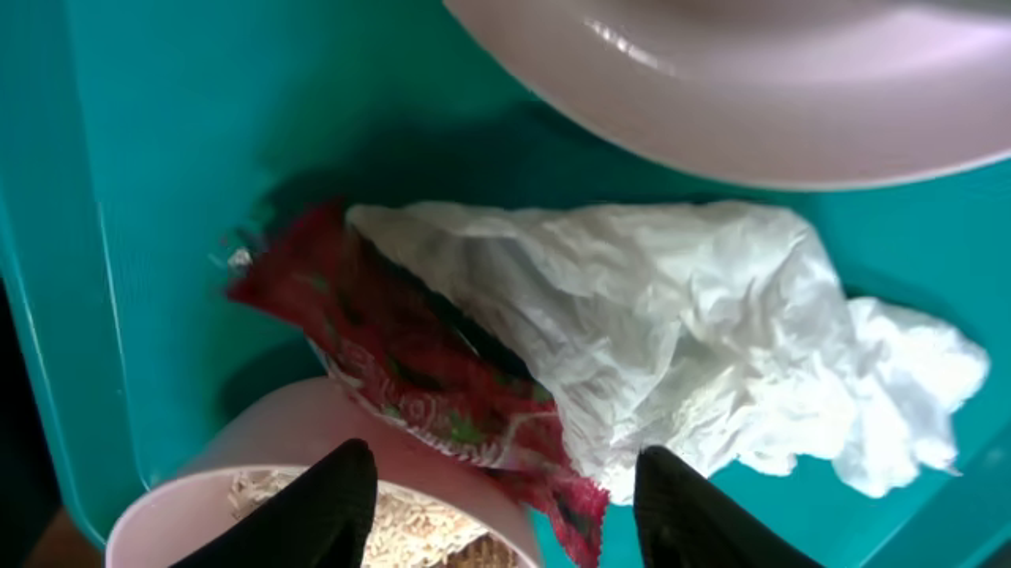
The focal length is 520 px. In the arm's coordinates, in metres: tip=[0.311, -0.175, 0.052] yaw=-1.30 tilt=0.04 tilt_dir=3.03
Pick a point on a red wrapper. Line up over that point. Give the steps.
Red wrapper: pixel (427, 379)
Spot straight below the gripper: (505, 350)
Gap right in the picture ≈ -0.018 m
Gap up in the picture ≈ -0.001 m
Picture right, in the arm's axes = (cos(yaw), sin(yaw)) = (cos(-1.30), sin(-1.30)) = (0.267, -0.964)
Picture up, in the arm's axes = (-sin(yaw), cos(yaw)) = (0.964, 0.267)
Move = gap right × picture right + gap up × picture up = -0.018 × (0.267, -0.964) + (-0.001) × (0.964, 0.267) = (-0.006, 0.017) m
Goal = tip + move = (0.311, -0.175) + (-0.006, 0.017) = (0.305, -0.158) m
Length of the move = √((-0.006)² + 0.017²) = 0.018 m
Already lined up (within 0.02 m)? 0.018 < 0.02, so yes
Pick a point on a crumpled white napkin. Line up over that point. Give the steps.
Crumpled white napkin: pixel (680, 341)
Spot straight below the gripper: (505, 350)
Gap right in the picture ≈ 0.044 m
Gap up in the picture ≈ 0.001 m
Picture right, in the arm's axes = (cos(yaw), sin(yaw)) = (cos(-1.30), sin(-1.30)) = (0.267, -0.964)
Picture up, in the arm's axes = (-sin(yaw), cos(yaw)) = (0.964, 0.267)
Move = gap right × picture right + gap up × picture up = 0.044 × (0.267, -0.964) + 0.001 × (0.964, 0.267) = (0.013, -0.042) m
Goal = tip + move = (0.311, -0.175) + (0.013, -0.042) = (0.324, -0.217) m
Length of the move = √(0.013² + (-0.042)²) = 0.044 m
Already lined up (within 0.02 m)? 0.044 ≥ 0.02, so no
